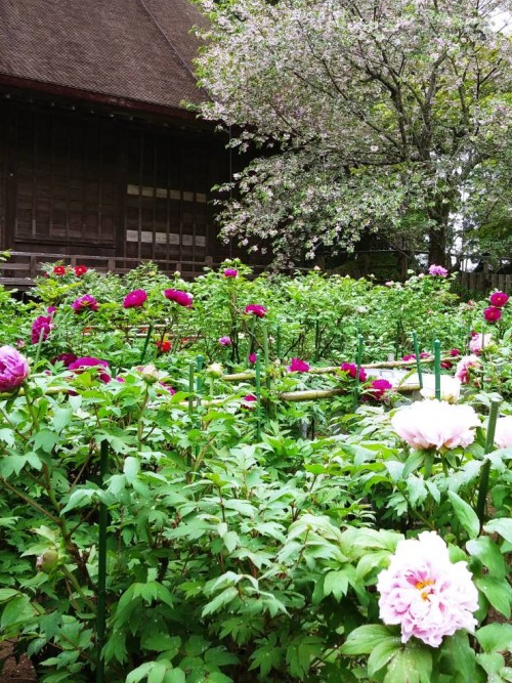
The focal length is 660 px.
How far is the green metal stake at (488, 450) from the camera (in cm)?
135.7
